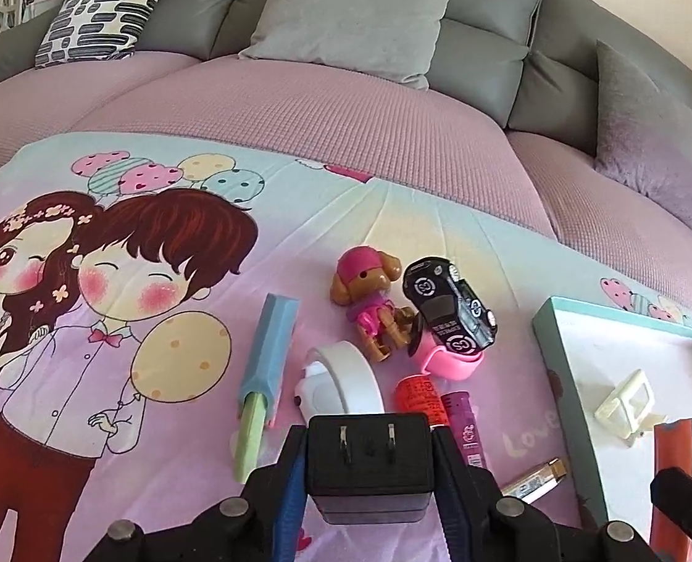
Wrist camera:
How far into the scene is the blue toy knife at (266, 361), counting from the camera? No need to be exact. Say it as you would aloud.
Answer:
Eighteen centimetres.
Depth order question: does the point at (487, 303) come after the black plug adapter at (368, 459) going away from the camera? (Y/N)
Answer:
Y.
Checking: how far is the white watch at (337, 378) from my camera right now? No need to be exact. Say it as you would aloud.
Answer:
Seventeen centimetres.
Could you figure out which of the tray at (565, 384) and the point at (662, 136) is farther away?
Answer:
The point at (662, 136).
